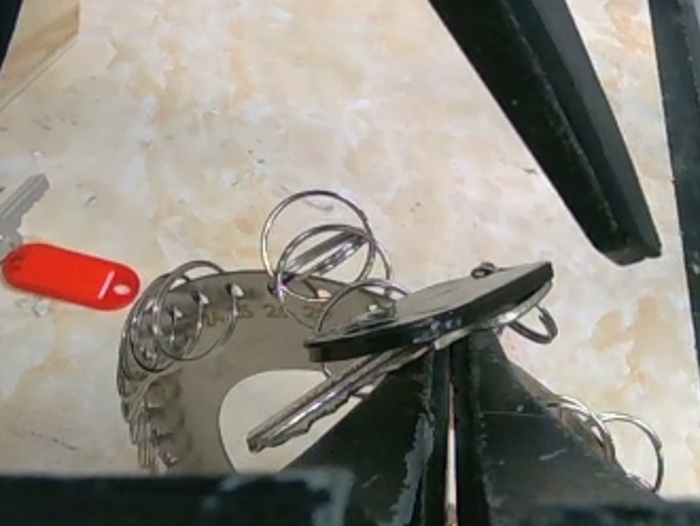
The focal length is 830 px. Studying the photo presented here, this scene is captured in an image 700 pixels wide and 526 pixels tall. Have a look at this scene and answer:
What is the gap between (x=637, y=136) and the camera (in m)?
0.477

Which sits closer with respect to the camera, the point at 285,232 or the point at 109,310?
the point at 109,310

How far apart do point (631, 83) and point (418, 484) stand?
0.498 meters

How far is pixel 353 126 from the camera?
42.6cm

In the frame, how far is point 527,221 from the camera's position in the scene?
403 mm

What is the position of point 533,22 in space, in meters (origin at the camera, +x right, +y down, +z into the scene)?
(0.018, -0.024, 0.080)

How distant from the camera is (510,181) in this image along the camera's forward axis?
0.422 m

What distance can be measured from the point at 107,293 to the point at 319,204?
0.342 ft

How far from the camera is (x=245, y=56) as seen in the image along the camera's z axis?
0.449 metres

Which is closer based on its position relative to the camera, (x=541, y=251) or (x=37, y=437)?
(x=37, y=437)

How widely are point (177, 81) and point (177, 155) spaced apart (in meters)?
0.057

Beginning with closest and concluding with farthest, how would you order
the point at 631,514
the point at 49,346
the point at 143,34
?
the point at 631,514
the point at 49,346
the point at 143,34

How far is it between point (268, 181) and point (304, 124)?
49 millimetres

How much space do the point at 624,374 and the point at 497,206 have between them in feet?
0.348

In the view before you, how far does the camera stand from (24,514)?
36mm

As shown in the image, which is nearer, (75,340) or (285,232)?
(75,340)

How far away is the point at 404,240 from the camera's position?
377 millimetres

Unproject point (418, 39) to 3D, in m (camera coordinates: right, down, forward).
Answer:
(0.042, -0.137, 0.499)

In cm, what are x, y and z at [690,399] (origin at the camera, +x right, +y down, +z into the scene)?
(14.7, 5.9, 34.4)

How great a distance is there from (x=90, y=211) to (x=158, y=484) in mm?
330

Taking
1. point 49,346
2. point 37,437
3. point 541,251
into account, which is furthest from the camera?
point 541,251

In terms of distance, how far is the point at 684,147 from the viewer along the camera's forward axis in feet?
1.680

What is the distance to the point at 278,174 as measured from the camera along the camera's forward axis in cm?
38.9
